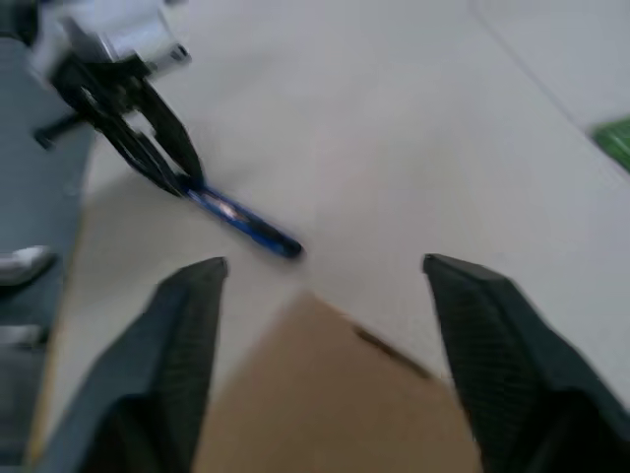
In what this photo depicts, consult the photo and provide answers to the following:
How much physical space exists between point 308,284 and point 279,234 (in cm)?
4.0

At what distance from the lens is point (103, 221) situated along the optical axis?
261mm

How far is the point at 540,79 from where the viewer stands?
352mm

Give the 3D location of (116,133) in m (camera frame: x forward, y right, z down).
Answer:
(0.235, -0.118, -0.062)

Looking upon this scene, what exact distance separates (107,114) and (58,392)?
0.510ft

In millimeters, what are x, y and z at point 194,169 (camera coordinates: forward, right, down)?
(268, -80, -45)

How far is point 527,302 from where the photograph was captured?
0.229 feet

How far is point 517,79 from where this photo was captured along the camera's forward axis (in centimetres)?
35.3

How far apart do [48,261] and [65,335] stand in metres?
0.906

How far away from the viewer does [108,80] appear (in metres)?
0.214

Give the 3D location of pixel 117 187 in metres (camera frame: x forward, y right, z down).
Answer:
(0.277, -0.138, -0.034)

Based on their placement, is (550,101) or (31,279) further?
(31,279)

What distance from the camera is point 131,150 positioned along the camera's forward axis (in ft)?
0.794

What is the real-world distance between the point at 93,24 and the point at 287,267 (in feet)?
0.551

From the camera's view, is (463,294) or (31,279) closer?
(463,294)

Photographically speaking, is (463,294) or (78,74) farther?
(78,74)

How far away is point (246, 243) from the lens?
249 mm

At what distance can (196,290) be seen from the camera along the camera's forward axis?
0.077 meters

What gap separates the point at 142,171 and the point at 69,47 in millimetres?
79

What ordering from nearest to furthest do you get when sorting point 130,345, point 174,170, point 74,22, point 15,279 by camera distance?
point 130,345 → point 74,22 → point 174,170 → point 15,279

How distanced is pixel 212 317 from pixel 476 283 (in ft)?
0.186

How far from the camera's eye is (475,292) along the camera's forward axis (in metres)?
0.074

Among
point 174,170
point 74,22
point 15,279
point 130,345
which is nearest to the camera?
point 130,345
